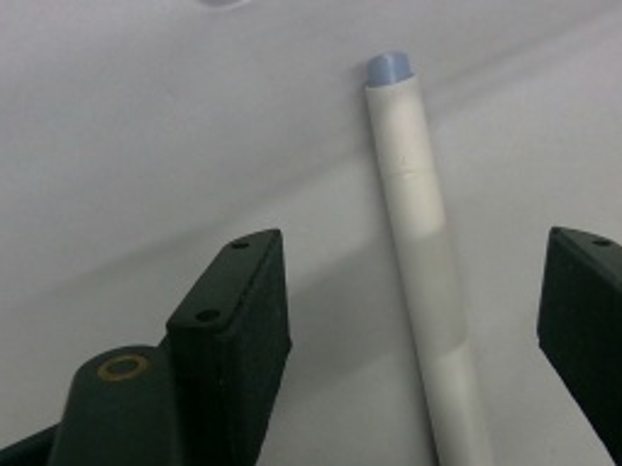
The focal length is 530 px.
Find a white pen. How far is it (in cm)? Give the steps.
Position in the image: (435, 330)
Endpoints: (411, 327), (464, 316)
Apparent size = sqrt((464 - 411)^2 + (327 - 316)^2) = 54 px
True size ≈ 1.3 cm
Depth = focal length * true size / apparent size = 530 * 1.3 / 54 = 12.8 cm
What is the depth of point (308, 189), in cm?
12.9
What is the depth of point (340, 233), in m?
0.130
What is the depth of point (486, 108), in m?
0.139
